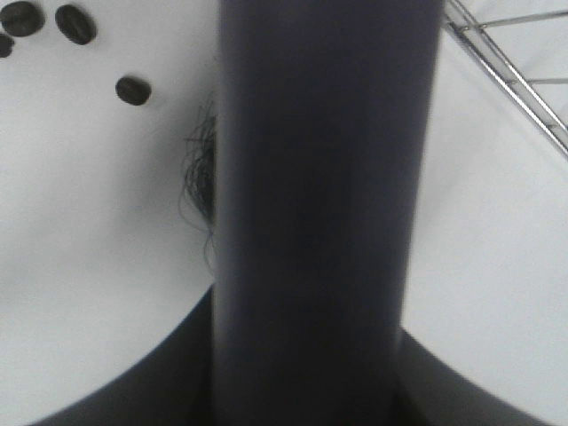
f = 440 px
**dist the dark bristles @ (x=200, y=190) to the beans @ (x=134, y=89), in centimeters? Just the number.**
3.9

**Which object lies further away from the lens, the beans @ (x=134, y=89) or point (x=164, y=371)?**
beans @ (x=134, y=89)

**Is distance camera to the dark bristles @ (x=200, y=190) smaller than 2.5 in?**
no

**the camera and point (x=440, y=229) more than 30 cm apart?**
no

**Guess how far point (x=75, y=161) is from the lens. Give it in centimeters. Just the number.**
13.2

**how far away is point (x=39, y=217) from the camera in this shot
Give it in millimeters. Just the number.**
132

